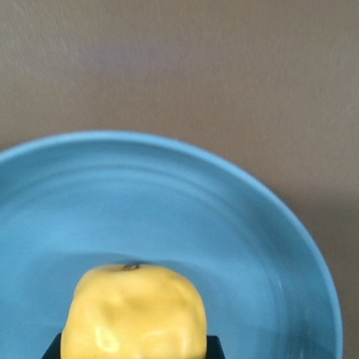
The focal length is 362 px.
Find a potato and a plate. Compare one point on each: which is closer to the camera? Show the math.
Potato: at (133, 351), depth: about 13.1 cm
Plate: at (105, 202), depth: about 16.0 cm
Compare the depths: 13.1 < 16.0
Closer to the camera: potato
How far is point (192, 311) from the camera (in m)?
0.143
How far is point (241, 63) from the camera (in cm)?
15.1
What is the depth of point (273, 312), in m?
0.171
